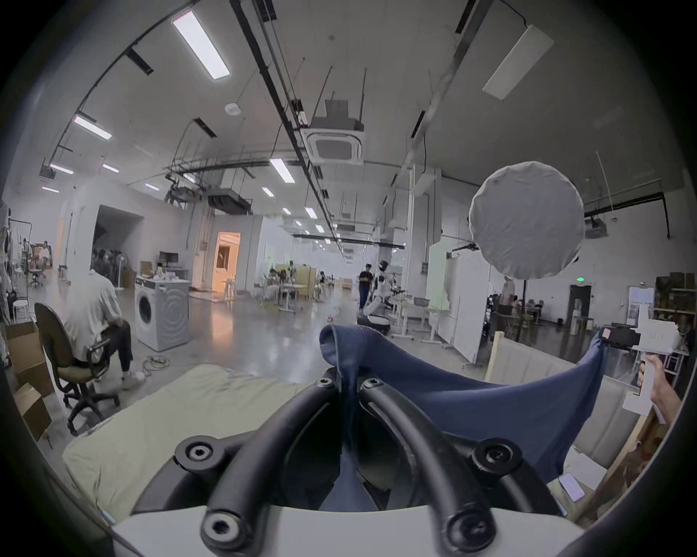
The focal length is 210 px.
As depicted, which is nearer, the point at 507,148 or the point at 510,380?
the point at 510,380

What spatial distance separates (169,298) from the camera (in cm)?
180.8

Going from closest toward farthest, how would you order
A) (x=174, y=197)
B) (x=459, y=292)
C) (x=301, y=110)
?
(x=459, y=292) < (x=301, y=110) < (x=174, y=197)

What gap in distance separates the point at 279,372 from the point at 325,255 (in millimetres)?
5860

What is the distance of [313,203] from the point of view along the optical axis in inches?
291.44

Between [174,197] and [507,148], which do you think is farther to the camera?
[174,197]

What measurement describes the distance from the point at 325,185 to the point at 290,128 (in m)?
5.26

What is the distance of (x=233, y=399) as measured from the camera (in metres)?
0.80

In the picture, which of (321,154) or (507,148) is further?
(507,148)

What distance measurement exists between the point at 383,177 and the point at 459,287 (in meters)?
5.24

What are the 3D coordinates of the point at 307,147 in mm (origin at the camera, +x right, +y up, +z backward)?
(-700, 2243, -3007)

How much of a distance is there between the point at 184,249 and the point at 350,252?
622.7cm

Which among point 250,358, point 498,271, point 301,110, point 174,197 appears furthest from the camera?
point 174,197

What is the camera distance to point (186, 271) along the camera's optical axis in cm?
571.1

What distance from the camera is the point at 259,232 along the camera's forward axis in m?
6.59

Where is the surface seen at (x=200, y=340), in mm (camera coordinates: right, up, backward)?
(-2170, -894, -2438)

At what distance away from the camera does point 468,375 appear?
2258mm

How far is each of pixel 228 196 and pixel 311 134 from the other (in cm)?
431.0

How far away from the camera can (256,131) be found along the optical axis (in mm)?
4605

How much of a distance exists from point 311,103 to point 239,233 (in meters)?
4.84

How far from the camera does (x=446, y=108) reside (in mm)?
3227

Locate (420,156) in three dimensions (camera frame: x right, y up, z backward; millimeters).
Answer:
(2177, 3711, -5305)

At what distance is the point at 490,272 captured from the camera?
8.123ft
